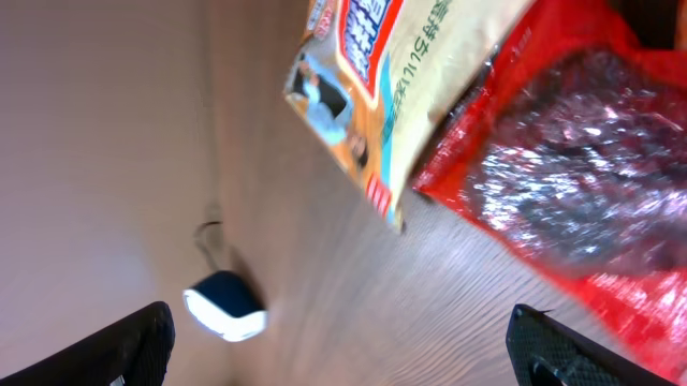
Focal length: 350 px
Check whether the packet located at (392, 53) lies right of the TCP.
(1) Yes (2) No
1
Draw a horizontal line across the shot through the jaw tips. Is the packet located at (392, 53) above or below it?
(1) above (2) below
1
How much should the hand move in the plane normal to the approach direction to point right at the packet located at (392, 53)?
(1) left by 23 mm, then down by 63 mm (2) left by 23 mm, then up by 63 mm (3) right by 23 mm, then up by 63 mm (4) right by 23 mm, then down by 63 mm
3
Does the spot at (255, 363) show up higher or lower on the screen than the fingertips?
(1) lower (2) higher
1
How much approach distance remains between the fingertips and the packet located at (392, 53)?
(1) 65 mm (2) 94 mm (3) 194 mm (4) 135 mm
2
